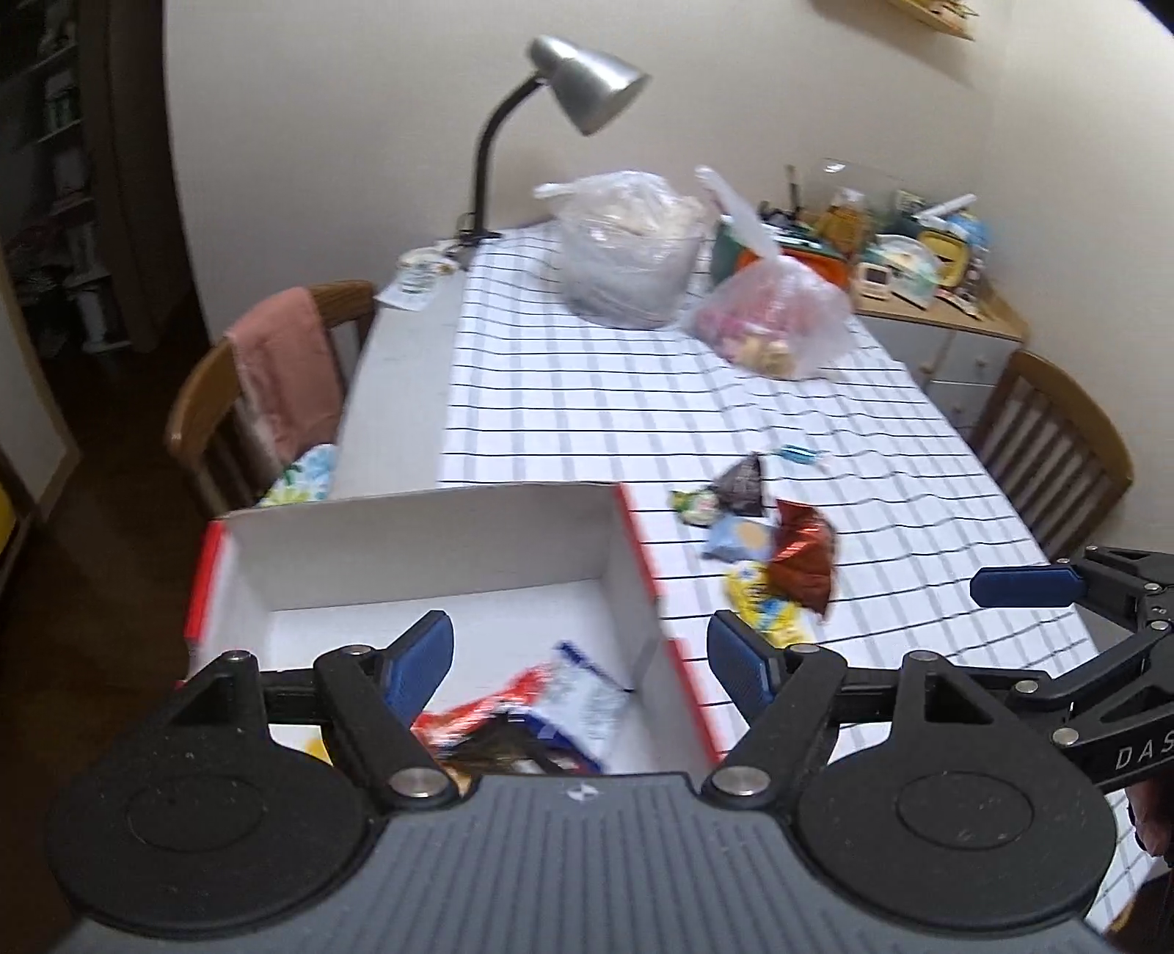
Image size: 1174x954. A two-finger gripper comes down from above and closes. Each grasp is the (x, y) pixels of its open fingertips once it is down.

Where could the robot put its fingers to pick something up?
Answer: [[957, 577], [1020, 637]]

